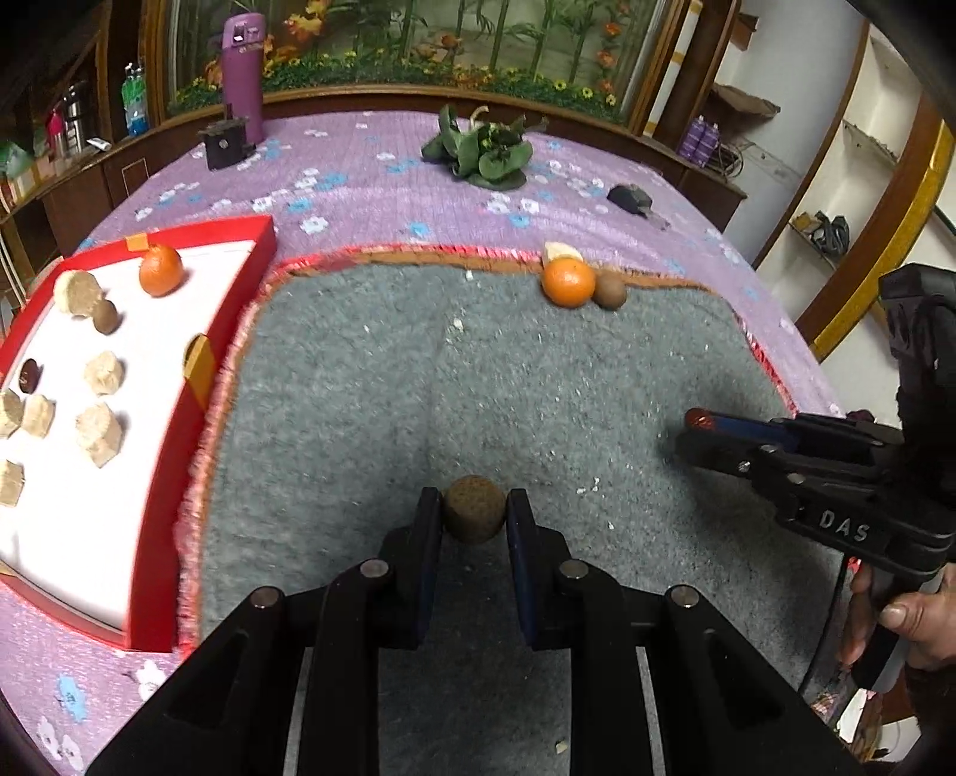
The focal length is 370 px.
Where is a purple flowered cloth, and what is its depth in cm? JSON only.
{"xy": [336, 179], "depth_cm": 30.2}
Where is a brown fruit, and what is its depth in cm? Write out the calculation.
Pixel: (472, 505)
Edge pixels: (474, 475), (474, 544)
Size in the image = 544 - 475 = 69 px
Real size ≈ 2.3 cm
Distance = focal length × real size / size in the image = 370 × 2.3 / 69 = 12.3 cm
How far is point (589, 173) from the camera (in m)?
0.44
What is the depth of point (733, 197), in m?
1.12
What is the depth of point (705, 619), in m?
0.06
